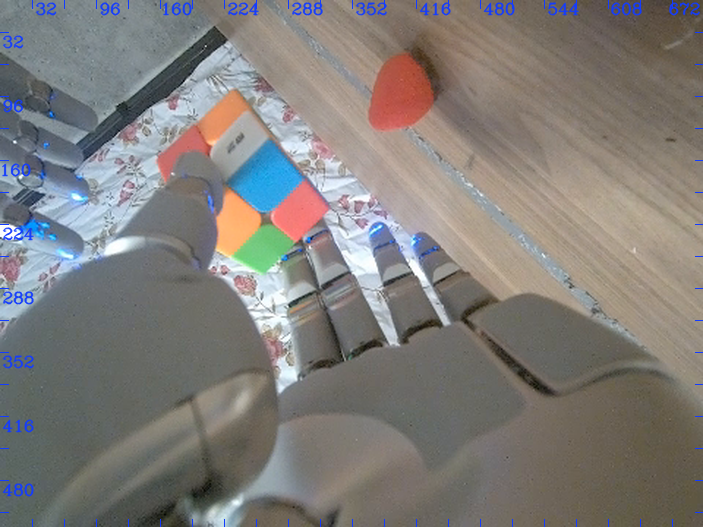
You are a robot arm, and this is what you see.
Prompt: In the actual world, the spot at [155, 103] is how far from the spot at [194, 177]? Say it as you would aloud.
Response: thirty-one inches

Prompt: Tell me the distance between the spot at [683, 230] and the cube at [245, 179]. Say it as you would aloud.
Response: eight inches

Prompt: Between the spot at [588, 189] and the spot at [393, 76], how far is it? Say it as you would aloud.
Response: five inches

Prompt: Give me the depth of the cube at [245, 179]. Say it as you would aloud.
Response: six inches

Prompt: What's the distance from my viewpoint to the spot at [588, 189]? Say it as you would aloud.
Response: seven inches

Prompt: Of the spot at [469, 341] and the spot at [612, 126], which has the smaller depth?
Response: the spot at [469, 341]

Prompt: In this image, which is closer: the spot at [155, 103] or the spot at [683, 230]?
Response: the spot at [683, 230]

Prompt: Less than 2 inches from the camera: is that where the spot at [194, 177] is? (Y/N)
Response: N

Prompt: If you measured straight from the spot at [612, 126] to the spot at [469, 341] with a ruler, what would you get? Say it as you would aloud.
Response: five inches

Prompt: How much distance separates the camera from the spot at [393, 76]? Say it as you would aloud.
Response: eight inches

